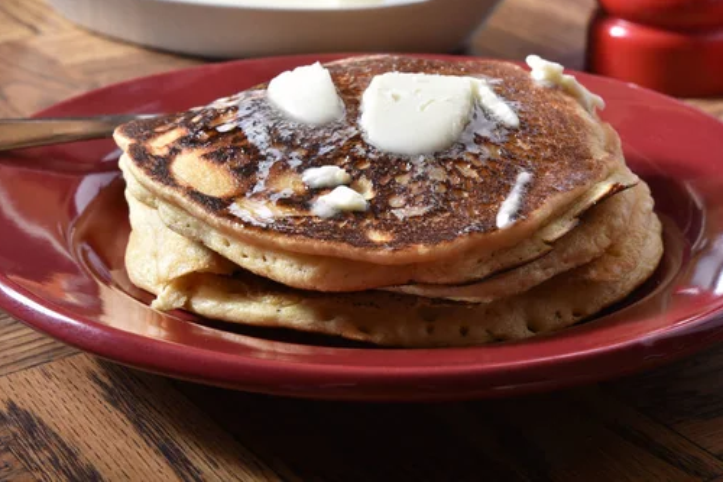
From the camera's viewpoint, the farther of the red wooden base at (677,29) and the stack of pancakes is the red wooden base.
At its longest, the pat of butter at (425,110) measures roughly 3.8 centimeters.
The Euclidean distance from the stack of pancakes at (407,226) to the top pancake at (398,191) measures 1.5 centimeters.
At its longest, the stack of pancakes measures roughly 12.9 centimeters.
The overall length of the top pancake at (398,191) works out to 12.3 centimeters.
Judging from the image, the pancake at (386,306) is about 12.1 centimeters long.
